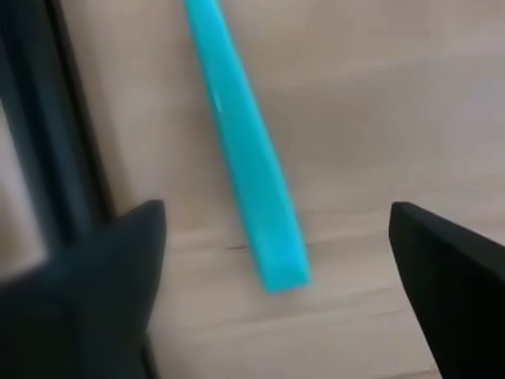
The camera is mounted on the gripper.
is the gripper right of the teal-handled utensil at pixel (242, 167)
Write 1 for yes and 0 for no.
1
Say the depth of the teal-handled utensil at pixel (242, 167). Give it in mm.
146
